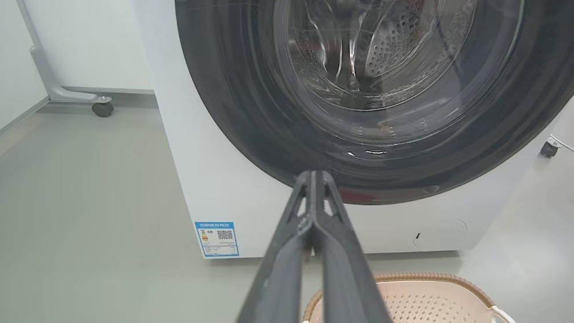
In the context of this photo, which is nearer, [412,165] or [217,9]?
[217,9]

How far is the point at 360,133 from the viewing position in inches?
17.09

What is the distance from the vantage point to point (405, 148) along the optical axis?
0.432m

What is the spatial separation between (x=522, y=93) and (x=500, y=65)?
0.051 meters

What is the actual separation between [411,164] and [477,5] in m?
0.231

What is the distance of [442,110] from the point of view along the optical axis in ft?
1.330

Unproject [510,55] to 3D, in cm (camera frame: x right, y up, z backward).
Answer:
(29.0, 13.9, -34.0)

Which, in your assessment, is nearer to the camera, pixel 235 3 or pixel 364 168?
pixel 235 3

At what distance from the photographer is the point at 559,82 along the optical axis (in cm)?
33.3

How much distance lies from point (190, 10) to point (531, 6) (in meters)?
0.392

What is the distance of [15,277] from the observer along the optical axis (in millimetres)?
507

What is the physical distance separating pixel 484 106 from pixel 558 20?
0.414ft

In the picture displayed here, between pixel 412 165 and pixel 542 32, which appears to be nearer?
pixel 542 32

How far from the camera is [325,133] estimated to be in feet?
1.399

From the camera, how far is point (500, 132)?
388 millimetres

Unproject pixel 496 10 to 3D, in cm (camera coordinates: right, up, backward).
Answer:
(26.4, 19.2, -33.2)

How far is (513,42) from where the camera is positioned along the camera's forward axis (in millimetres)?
332

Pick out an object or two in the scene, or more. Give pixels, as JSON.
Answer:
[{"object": "door", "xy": [397, 36]}]
